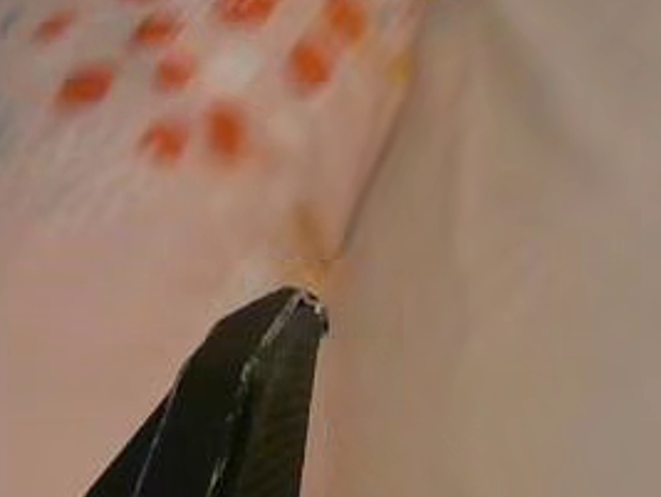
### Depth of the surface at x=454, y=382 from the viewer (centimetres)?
50.5

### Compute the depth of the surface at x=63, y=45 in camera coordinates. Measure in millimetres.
561

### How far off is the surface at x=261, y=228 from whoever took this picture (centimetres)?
50.2

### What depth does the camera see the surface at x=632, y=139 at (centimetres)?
54.3

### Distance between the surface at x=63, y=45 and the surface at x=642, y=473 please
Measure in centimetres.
36.6

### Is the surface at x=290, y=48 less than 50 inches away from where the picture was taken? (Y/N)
Y

